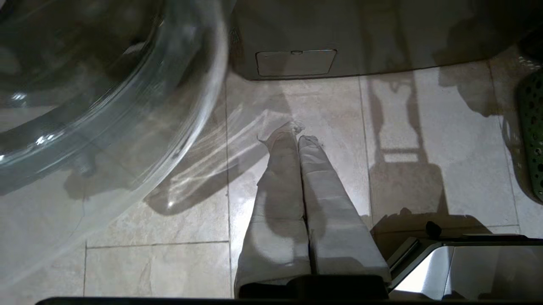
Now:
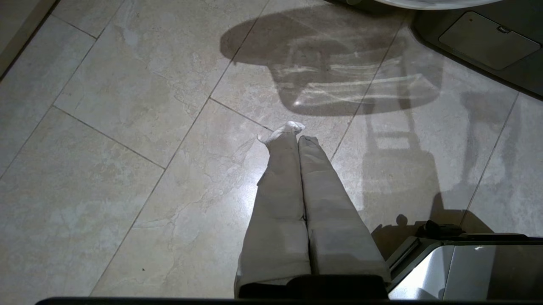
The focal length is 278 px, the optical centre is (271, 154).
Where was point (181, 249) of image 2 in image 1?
out of view
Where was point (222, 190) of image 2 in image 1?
[172, 259]
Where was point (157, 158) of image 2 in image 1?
[97, 240]
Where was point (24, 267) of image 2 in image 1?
out of view
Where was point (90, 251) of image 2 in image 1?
out of view
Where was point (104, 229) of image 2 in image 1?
out of view
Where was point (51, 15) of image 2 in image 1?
out of view
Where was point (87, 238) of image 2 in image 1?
out of view
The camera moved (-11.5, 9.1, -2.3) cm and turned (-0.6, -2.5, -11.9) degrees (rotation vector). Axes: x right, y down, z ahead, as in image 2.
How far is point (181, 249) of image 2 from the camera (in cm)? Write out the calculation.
Same point in image 1: out of view, so can't triangulate
Depth ≈ 59.5 cm
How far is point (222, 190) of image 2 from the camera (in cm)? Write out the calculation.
Same point in image 1: (172, 259)
Lens distortion: small
Without the rotation = (172, 259) rotated by (0.6, 2.5, 11.9) degrees = (167, 233)
Parallax in x = 167 - 222 = -55 px
Pixels from centre = 167 - 271 = -104 px
Depth = (focal length * move right - pixels from centre * move ahead) / parallax = (278 * (-11.5) - (-104) * (-2.3)) / (-55) = (-3197 - 239.2) / (-55) = -3436.2 / (-55) = 62.5 cm
